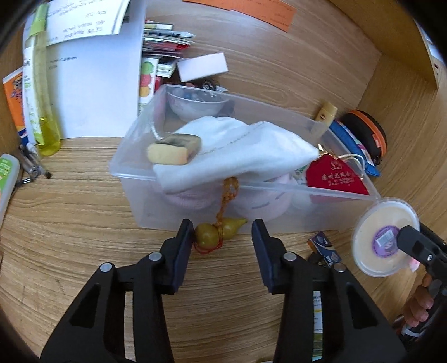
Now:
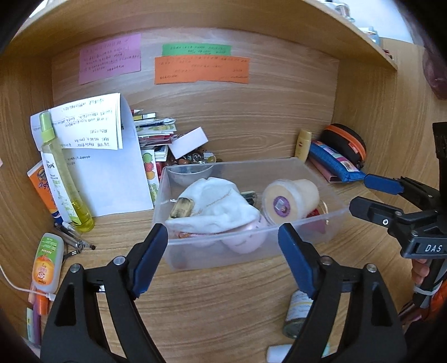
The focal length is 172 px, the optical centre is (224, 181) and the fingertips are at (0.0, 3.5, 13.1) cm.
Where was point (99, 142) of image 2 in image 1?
[91, 27]
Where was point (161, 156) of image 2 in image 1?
[165, 70]
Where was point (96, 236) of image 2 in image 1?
[57, 162]
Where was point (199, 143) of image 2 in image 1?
[216, 70]
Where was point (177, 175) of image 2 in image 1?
[178, 100]
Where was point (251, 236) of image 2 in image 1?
[279, 197]
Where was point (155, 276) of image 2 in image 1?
[112, 229]
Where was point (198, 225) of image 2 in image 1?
[202, 168]
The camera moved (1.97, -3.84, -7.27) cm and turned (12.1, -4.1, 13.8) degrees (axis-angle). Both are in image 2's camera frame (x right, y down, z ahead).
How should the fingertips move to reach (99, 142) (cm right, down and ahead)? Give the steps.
Match in image 1: (91, 27)
Lens distortion: too large to triangulate
Estimated depth ≈ 17.4 cm
Right of the camera ≈ -15.9 cm
Down from the camera ≈ -4.9 cm
From the fingertips = (right, down, depth) - fingertips = (-15.9, -4.9, 17.4) - (0.0, 3.5, 13.1) = (-15.9, -8.4, 4.3) cm
Between the fingers? no
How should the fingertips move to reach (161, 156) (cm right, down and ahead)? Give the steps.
Match in image 1: (165, 70)
Lens distortion: too large to triangulate
Estimated depth ≈ 27.9 cm
Right of the camera ≈ -10.6 cm
Down from the camera ≈ -4.2 cm
From the fingertips = (right, down, depth) - fingertips = (-10.6, -4.2, 27.9) - (0.0, 3.5, 13.1) = (-10.6, -7.7, 14.8) cm
Between the fingers? no
